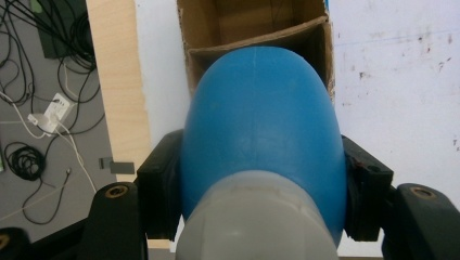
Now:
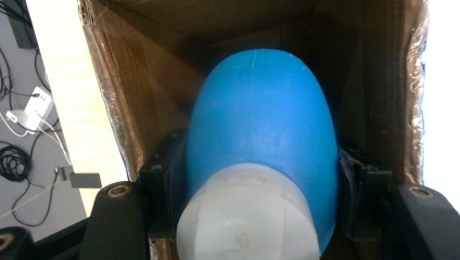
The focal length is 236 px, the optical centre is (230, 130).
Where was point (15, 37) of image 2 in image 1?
[42, 48]
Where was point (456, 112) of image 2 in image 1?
[398, 121]
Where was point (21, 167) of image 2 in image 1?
[35, 167]
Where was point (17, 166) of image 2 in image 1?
[32, 166]
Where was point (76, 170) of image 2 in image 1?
[115, 159]
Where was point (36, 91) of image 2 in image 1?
[56, 97]
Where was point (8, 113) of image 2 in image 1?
[29, 116]
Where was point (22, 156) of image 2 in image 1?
[37, 156]
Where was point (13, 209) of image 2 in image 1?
[24, 207]
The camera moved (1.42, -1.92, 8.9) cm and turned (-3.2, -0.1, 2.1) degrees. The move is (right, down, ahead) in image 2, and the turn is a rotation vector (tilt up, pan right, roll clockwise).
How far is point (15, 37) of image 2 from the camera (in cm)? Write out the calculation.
Match in image 1: (42, 48)
Lens distortion: small
With the camera's turn undone = (42, 48) rotated by (3.2, 0.1, -2.1) degrees = (36, 40)
Parallax in x = 36 - 15 = 21 px
Pixels from centre = 36 - 230 = -194 px
Depth = (focal length * move right - pixels from centre * move ahead) / parallax = (236 * 1.42 - (-194) * 8.9) / 21 = (335.12 - (-1726.6)) / 21 = 2061.72 / 21 = 98.2 cm
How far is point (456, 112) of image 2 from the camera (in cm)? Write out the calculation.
Match in image 1: (398, 121)
Lens distortion: small
With the camera's turn undone = (398, 121) rotated by (3.2, 0.1, -2.1) degrees = (399, 102)
Parallax in x = 399 - 456 = -57 px
Pixels from centre = 399 - 230 = 169 px
Depth = (focal length * move right - pixels from centre * move ahead) / parallax = (236 * 1.42 - 169 * 8.9) / (-57) = (335.12 - 1504.1) / (-57) = -1168.98 / (-57) = 20.5 cm
